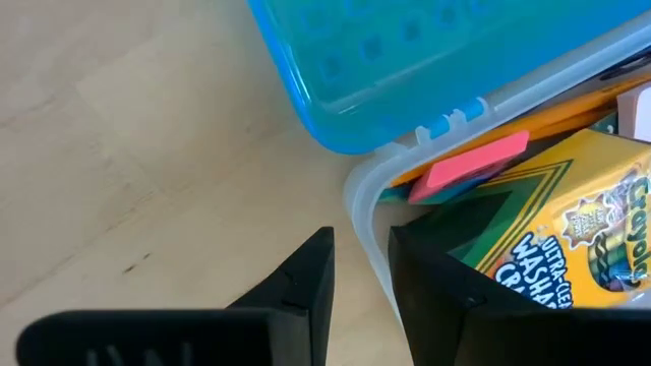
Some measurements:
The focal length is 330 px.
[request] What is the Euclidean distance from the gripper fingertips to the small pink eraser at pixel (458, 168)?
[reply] ~4.7 cm
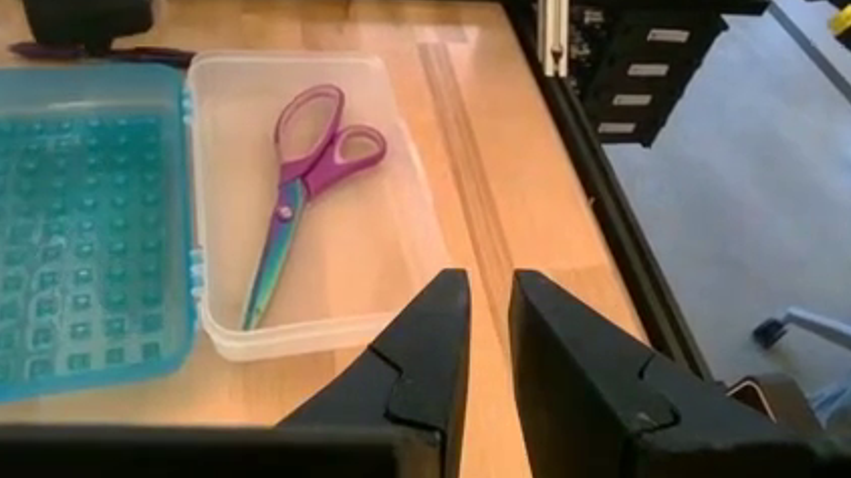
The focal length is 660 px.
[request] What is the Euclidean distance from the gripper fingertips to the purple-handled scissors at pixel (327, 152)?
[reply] ~34.4 cm
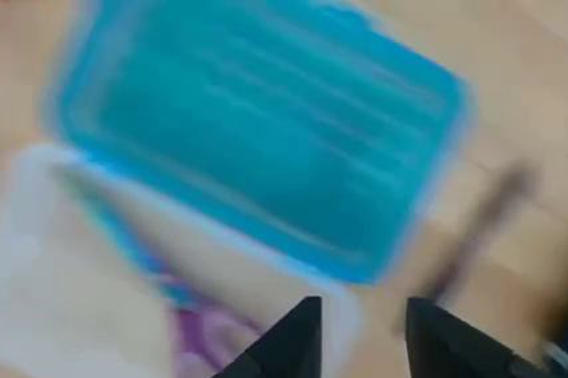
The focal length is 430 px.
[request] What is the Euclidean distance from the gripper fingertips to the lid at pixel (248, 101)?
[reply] ~19.9 cm
